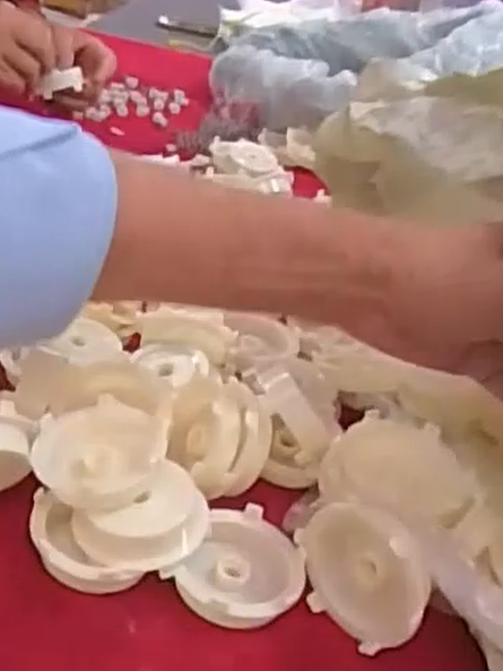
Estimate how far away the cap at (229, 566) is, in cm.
37.2
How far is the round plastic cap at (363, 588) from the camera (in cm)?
35.5
